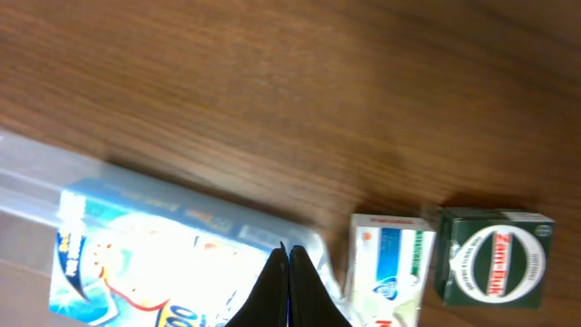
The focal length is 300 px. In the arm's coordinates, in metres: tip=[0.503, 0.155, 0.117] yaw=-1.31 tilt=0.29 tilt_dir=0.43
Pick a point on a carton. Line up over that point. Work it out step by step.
Carton: at (493, 241)
Going straight down, the gripper lands at: (297, 185)
Gap right in the picture ≈ 0.130 m
Gap up in the picture ≈ -0.030 m
Picture right, in the arm's axes = (cos(yaw), sin(yaw)) = (cos(-1.31), sin(-1.31)) = (0.258, -0.966)
Picture up, in the arm's axes = (-sin(yaw), cos(yaw)) = (0.966, 0.258)
Move = gap right × picture right + gap up × picture up = 0.130 × (0.258, -0.966) + (-0.030) × (0.966, 0.258) = (0.005, -0.133) m
Target = tip + move = (0.503, 0.155) + (0.005, -0.133) = (0.508, 0.022) m
Distance to move = √(0.005² + (-0.133)²) = 0.133 m
Already lined up (within 0.02 m)? 0.133 ≥ 0.02, so no
